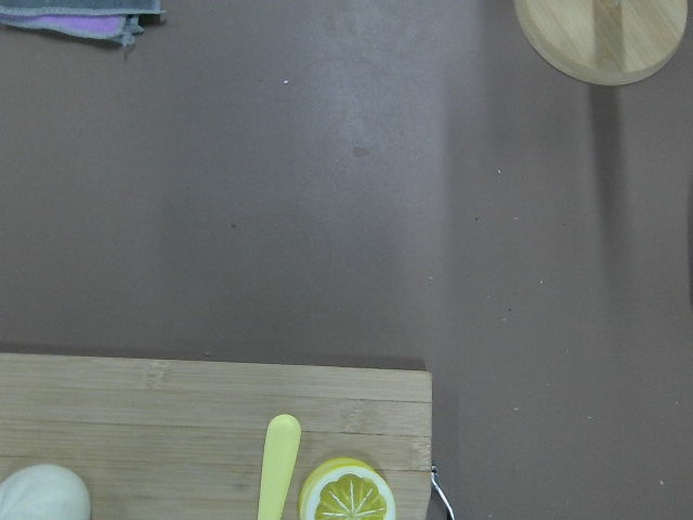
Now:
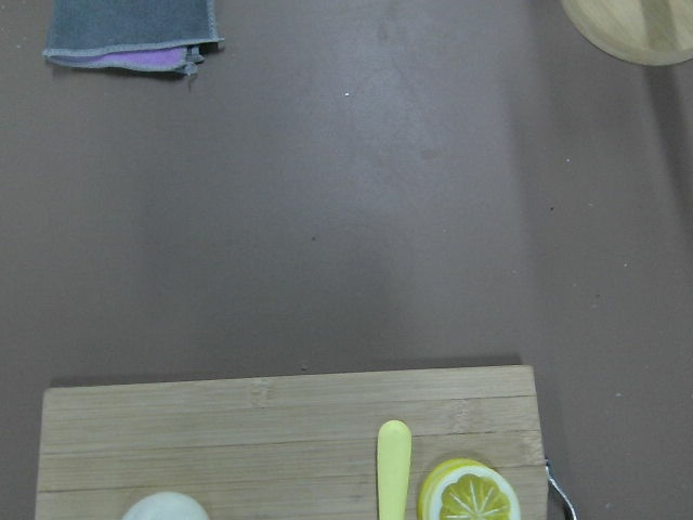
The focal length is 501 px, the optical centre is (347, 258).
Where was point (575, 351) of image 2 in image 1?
[480, 362]
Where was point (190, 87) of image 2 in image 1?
[126, 58]
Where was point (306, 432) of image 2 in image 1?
[198, 418]
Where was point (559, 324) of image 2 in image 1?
[467, 334]
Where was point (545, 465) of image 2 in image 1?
[430, 471]
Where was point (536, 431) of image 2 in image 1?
[426, 438]
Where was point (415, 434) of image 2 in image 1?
[305, 430]
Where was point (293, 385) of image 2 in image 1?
[191, 370]
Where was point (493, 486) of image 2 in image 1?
[372, 488]
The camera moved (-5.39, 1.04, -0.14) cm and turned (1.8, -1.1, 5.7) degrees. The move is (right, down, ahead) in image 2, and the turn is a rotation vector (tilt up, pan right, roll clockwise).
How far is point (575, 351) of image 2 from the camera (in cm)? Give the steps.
Match in image 1: (480, 362)
Lens distortion: small
With the camera's turn undone = (480, 362) rotated by (-1.8, 1.1, -5.7) degrees = (502, 365)
Disparity in x = 502 - 575 = -73 px
Pixels from centre = 502 - 347 = 155 px
Depth = (focal length · move right - pixels from centre · move ahead) / disparity = (501 · (-5.39) - 155 · (-0.14)) / (-73) = (-2700.39 - (-21.7)) / (-73) = -2678.69 / (-73) = 36.7 cm
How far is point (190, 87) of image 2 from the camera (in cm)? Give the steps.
Match in image 1: (126, 58)
Lens distortion: small
With the camera's turn undone = (126, 58) rotated by (-1.8, 1.1, -5.7) degrees = (122, 99)
Disparity in x = 122 - 190 = -68 px
Pixels from centre = 122 - 347 = -225 px
Depth = (focal length · move right - pixels from centre · move ahead) / disparity = (501 · (-5.39) - (-225) · (-0.14)) / (-68) = (-2700.39 - 31.5) / (-68) = -2731.89 / (-68) = 40.2 cm
